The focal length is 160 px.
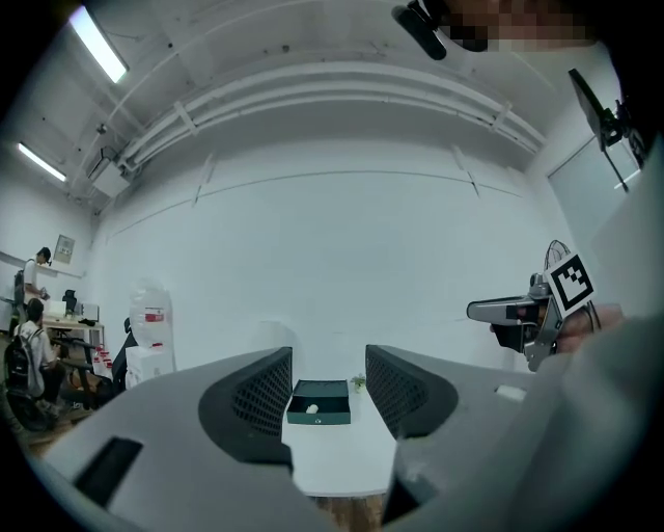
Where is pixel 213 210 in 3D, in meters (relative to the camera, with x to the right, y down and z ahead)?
(-1.038, -0.480, 1.143)

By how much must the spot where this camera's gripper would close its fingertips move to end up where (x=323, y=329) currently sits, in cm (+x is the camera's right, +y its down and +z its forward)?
(-5.5, 30.9, 72.6)

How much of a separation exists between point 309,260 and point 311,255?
0.116 ft

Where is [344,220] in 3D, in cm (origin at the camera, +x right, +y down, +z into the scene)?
(8.8, -29.3, 101.0)

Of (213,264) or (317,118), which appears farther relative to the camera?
(317,118)

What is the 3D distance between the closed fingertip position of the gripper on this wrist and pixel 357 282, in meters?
0.801

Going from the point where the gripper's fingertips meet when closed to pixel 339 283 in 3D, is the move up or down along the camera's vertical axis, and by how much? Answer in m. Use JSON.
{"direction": "down", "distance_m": 0.052}

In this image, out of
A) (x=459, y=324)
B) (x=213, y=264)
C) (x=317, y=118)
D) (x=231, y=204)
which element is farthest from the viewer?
(x=317, y=118)

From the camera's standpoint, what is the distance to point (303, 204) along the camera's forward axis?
1069 mm

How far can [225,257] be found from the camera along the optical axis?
1.007 metres

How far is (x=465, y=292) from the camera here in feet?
2.674

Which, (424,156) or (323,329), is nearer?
(323,329)

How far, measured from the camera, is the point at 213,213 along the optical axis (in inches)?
44.60

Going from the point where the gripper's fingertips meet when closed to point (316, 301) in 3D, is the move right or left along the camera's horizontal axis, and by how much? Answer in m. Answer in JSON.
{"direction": "left", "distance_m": 0.092}

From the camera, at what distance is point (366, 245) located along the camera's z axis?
37.49 inches

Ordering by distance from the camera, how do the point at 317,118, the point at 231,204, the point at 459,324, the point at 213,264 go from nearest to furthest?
the point at 459,324
the point at 213,264
the point at 231,204
the point at 317,118

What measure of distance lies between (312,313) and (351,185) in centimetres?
93.0

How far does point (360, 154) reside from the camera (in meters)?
1.196

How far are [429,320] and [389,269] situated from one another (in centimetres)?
38.2

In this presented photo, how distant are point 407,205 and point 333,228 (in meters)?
0.556

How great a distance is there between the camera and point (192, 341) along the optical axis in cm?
85.5

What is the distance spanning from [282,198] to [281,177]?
23.9 centimetres

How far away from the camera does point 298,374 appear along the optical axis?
0.772 metres

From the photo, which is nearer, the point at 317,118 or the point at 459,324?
the point at 459,324

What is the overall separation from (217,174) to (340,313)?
1.792 meters

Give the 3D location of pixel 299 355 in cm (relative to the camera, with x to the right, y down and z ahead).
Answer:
(-18.2, 51.3, 80.3)

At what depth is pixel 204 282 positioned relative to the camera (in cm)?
96.9
